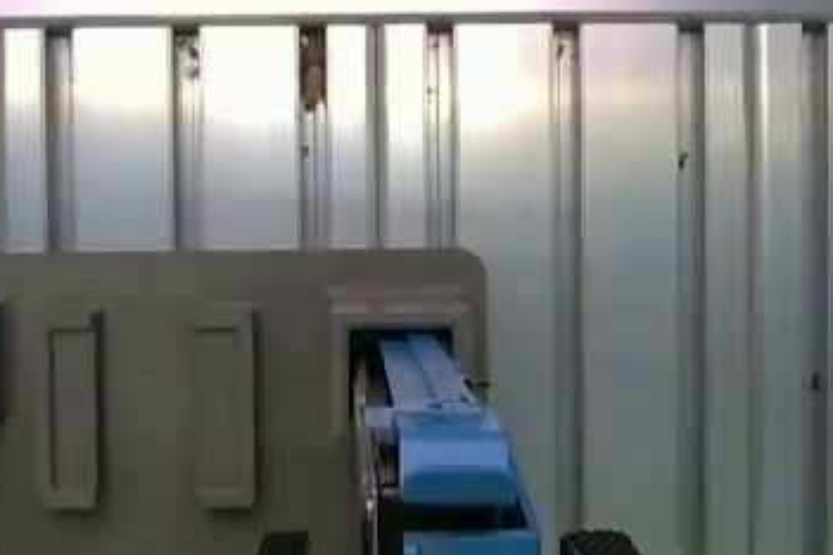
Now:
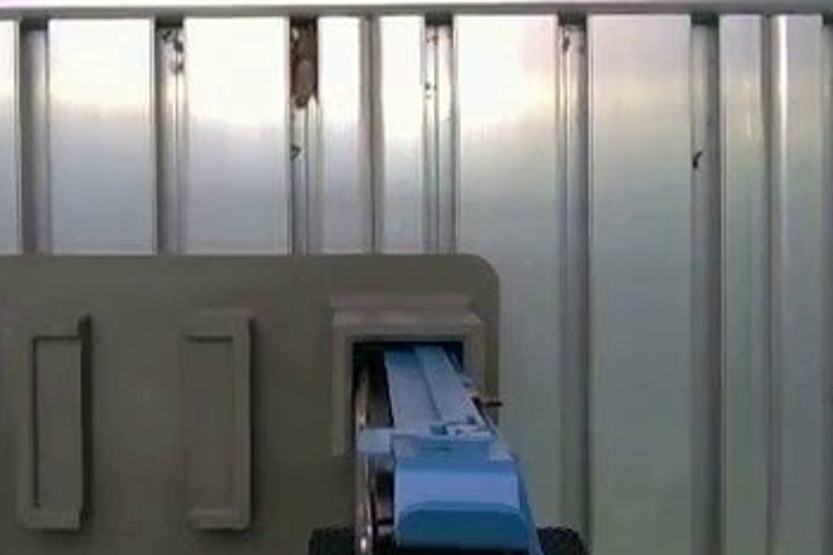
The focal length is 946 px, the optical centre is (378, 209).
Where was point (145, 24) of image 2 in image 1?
[163, 32]
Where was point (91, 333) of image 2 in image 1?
[103, 325]
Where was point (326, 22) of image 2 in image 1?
[334, 30]
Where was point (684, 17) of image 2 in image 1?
[672, 26]
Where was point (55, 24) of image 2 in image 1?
[78, 32]
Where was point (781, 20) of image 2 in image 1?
[763, 28]
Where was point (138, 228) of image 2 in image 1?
[157, 226]
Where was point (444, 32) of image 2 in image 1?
[445, 39]
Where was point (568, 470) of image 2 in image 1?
[561, 455]
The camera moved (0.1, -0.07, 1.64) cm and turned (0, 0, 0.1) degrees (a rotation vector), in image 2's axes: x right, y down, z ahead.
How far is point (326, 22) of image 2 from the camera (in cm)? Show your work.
Same point in image 1: (334, 30)
Lens distortion: small
Without the rotation = (334, 30) rotated by (0, 0, -0.1) degrees = (334, 30)
Disparity in x = 334 - 326 = 8 px, too small to triangulate
Depth by eye ≈ 28.0 cm
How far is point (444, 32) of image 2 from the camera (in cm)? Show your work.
Same point in image 1: (445, 39)
Lens distortion: small
Without the rotation = (445, 39) rotated by (0, 0, -0.1) degrees = (445, 39)
Disparity in y = 39 - 32 = 7 px, too small to triangulate
Depth by eye ≈ 28.3 cm
